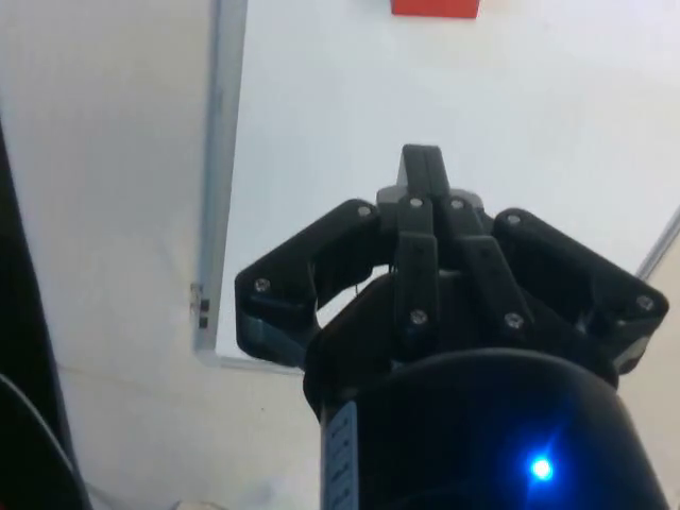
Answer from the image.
The depth at the point at <155, 492> is thirty-four inches.
The straight-line distance between the point at <443, 109> and the point at <303, 67> is four inches.
The point at <47, 389> lies at roughly twenty-eight inches from the camera.
Looking through the camera, the point at <575, 171> is about twenty inches away.
As far as I can tell, the point at <303, 67> is eighteen inches from the camera.
Checking the point at <388, 120> against the point at <236, 423>, the farther from the camera turns out to be the point at <236, 423>.
The distance from the camera to the point at <443, 109> comes out to eighteen inches.
